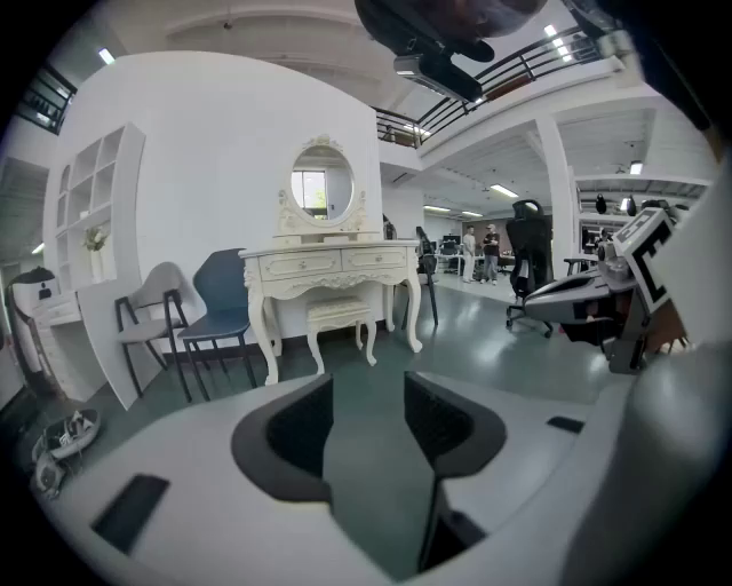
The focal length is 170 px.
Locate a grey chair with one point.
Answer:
(154, 301)

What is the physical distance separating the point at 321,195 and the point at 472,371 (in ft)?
4.636

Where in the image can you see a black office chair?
(527, 247)

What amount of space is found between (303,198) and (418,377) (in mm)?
1196

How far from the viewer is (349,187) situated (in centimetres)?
107.5

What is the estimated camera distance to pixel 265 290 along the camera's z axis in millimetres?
684

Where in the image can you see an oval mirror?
(320,181)

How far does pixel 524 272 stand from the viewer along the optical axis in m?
1.073

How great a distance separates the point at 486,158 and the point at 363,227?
247.6 centimetres

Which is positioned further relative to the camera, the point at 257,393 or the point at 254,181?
the point at 254,181

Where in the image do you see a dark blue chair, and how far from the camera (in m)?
(221, 301), 0.834 m

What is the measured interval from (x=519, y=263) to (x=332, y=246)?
142.8 cm

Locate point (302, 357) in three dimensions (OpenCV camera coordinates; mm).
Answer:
(-411, 429, 1063)

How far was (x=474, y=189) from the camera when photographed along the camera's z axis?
3.056 metres

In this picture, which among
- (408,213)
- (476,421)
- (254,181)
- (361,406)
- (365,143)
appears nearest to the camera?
(476,421)

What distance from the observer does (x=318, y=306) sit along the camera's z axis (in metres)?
0.860

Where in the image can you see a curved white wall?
(206,159)

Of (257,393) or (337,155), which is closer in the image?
(257,393)

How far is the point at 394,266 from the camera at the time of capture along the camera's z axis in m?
0.876

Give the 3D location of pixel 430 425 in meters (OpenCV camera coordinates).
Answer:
(0.031, 0.063, 0.068)

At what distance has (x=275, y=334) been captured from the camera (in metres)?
1.051

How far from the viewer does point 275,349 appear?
1.067m

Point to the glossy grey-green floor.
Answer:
[482, 342]
